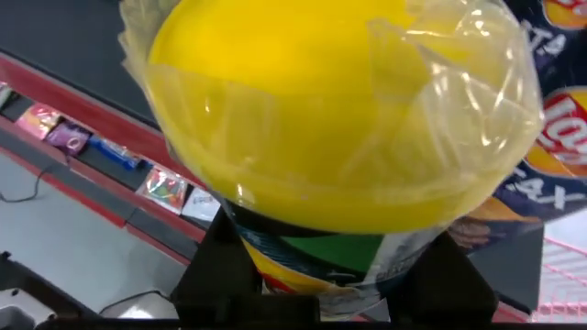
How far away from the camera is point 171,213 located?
714 millimetres

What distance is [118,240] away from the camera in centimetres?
111.9

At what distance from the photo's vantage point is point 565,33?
0.216 meters

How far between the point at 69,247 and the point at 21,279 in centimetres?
88.0

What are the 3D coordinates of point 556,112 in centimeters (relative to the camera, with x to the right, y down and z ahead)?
(11.7, -2.4, 13.4)

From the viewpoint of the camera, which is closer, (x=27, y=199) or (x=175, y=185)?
(x=175, y=185)

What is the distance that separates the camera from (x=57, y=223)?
3.807 ft

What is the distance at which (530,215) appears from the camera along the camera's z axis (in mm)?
164

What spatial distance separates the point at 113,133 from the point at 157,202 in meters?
0.403

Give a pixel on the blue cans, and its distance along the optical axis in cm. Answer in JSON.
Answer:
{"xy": [559, 119], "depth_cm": 13.3}

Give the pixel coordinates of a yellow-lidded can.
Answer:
(339, 110)

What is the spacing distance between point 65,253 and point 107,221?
174 millimetres

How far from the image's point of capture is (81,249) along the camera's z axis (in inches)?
43.86

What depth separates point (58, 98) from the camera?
367 mm

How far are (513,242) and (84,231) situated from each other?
1.318m

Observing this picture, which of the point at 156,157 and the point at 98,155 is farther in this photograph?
the point at 98,155

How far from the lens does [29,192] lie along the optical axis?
121.7 cm

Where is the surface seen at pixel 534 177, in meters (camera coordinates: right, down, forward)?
(0.118, 0.005, 0.147)

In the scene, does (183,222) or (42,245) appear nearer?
(183,222)
